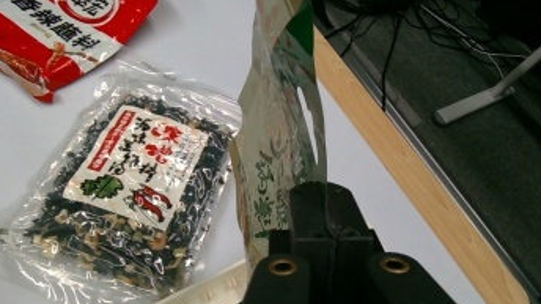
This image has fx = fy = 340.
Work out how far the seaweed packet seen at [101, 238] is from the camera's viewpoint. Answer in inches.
around 12.1 inches
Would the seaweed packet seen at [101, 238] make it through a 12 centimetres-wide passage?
nope
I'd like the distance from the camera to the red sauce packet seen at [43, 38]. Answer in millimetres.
around 392 millimetres
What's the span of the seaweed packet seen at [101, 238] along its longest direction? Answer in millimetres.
around 273 millimetres
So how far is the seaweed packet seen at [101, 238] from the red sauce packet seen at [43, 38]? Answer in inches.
around 10.2 inches
